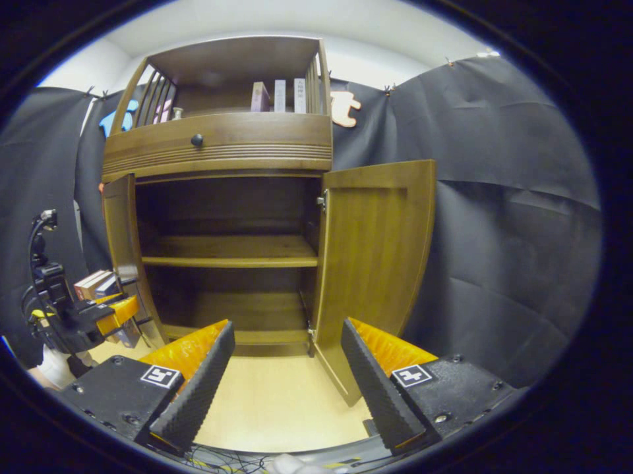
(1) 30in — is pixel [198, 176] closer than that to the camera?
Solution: Yep
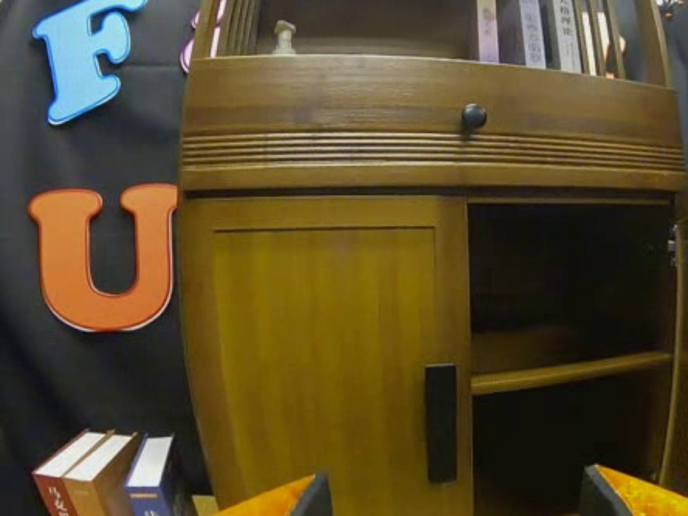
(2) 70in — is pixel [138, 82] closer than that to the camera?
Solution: Yep
